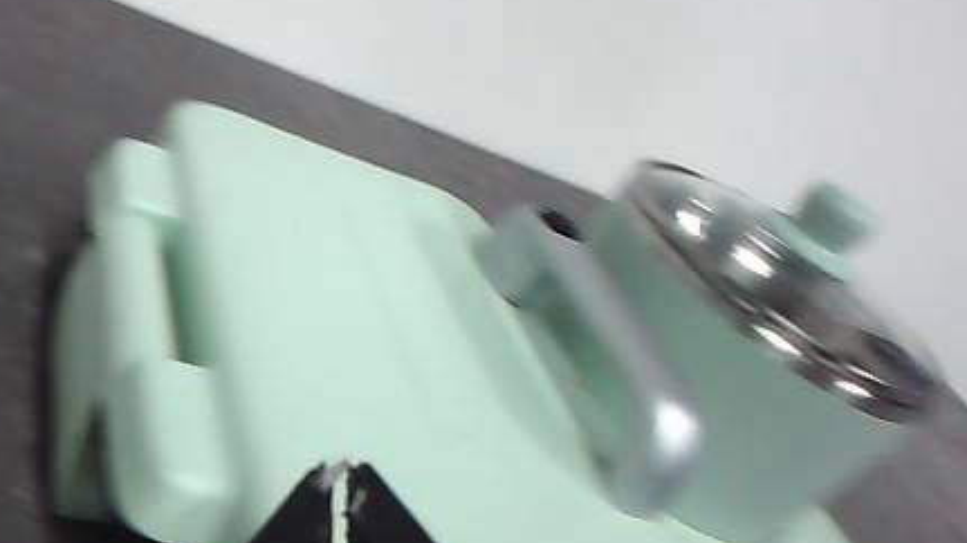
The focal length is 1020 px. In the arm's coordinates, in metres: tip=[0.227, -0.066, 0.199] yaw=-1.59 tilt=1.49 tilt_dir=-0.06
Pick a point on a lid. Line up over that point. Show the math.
Lid: at (775, 270)
Going straight down, the gripper lands: below the image
Gap right in the image: about 0.209 m
Gap up in the image: about 0.282 m
Image right, in the arm's axes = (cos(yaw), sin(yaw)) = (cos(-1.59), sin(-1.59)) = (-0.019, -1.000)
Image up, in the arm's axes = (-sin(yaw), cos(yaw)) = (1.000, -0.019)
Move = gap right * image right + gap up * image up = 0.209 * (-0.019, -1.000) + 0.282 * (1.000, -0.019) = (0.278, -0.214) m
Goal = tip + move = (0.227, -0.066) + (0.278, -0.214) = (0.505, -0.280) m
Length of the move = sqrt(0.278^2 + (-0.214)^2) = 0.351 m
Lined up before the move (within 0.02 m)? 0.351 >= 0.02, so no
